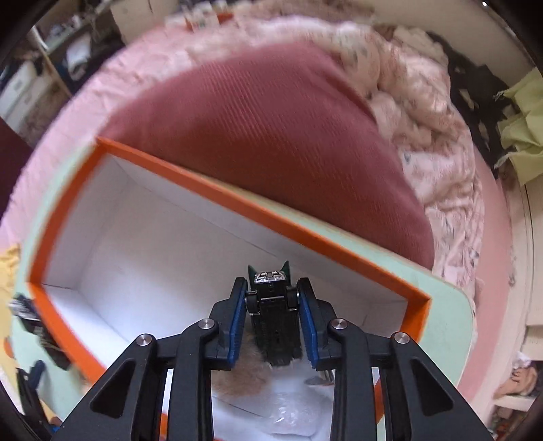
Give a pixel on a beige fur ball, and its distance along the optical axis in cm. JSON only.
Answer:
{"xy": [238, 377], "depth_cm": 12.3}

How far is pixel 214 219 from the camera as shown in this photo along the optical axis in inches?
6.05

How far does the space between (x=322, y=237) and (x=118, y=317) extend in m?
0.170

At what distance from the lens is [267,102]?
16.1 centimetres

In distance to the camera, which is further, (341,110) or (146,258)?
(341,110)

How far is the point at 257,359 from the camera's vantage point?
127 millimetres

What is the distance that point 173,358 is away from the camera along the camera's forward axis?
64mm

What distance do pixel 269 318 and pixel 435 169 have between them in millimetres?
460

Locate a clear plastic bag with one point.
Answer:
(282,417)

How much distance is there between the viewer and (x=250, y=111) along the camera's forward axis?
159mm

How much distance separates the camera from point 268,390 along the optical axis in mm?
120

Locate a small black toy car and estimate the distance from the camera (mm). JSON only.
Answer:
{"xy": [273, 312], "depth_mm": 110}

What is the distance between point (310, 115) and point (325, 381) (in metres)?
0.219

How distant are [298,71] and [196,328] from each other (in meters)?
0.232

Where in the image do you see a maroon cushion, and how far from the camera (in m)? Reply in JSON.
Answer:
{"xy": [272, 136], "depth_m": 0.157}

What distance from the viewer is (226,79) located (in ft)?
0.548

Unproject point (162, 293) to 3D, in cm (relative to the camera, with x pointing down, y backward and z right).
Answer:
(5.1, -14.2, -8.5)

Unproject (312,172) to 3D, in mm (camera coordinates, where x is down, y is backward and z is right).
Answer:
(-44, -159, 33)

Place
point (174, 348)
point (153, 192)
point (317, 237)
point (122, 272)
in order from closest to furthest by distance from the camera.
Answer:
1. point (174, 348)
2. point (317, 237)
3. point (122, 272)
4. point (153, 192)

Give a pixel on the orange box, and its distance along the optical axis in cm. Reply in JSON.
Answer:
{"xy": [238, 207], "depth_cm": 12.0}

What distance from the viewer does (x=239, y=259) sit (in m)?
0.157
